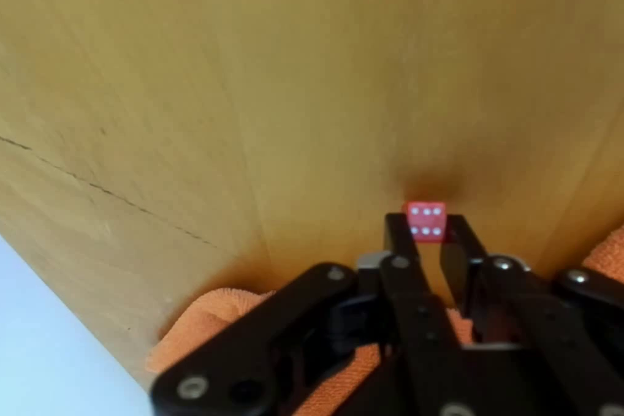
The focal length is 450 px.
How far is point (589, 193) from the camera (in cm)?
16.7
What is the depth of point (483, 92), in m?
0.141
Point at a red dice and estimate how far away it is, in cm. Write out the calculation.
Pixel: (431, 221)
Edge pixels: (424, 242), (425, 201)
Apparent span = √((425 − 424)² + (242 − 201)²) = 41 px
Actual span ≈ 1.6 cm
Distance = focal length × actual span / apparent span = 450 × 1.6 / 41 = 17.6 cm
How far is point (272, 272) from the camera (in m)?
0.232
